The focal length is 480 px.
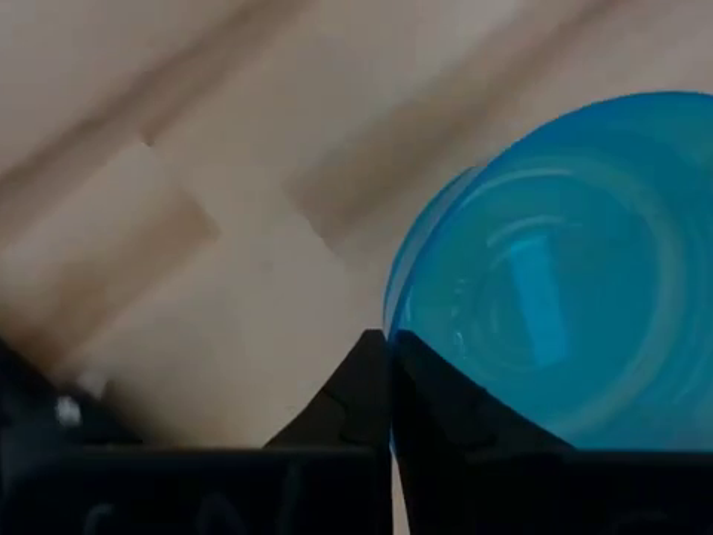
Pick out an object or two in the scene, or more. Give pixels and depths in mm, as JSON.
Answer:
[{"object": "blue bowl", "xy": [612, 283], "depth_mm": 138}]

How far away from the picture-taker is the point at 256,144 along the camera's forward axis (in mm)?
175

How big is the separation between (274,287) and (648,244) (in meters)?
0.13

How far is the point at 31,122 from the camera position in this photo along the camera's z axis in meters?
0.17

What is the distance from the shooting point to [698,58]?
17.7 cm

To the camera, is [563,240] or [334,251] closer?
[563,240]

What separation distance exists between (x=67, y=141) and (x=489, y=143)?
153 millimetres

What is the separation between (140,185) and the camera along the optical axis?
17.6cm

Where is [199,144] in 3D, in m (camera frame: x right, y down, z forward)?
(-0.057, -0.044, 0.173)

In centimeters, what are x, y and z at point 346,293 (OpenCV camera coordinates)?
(-0.4, 1.1, 19.9)

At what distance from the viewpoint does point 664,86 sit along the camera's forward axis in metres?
0.18

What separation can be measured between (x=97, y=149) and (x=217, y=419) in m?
0.12

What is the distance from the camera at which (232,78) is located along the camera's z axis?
0.545 feet

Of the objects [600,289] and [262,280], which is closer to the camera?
[600,289]

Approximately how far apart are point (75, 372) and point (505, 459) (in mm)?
204

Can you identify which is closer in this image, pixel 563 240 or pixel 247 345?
pixel 563 240

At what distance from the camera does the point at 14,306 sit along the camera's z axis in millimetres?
188

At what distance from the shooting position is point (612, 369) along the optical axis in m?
0.14
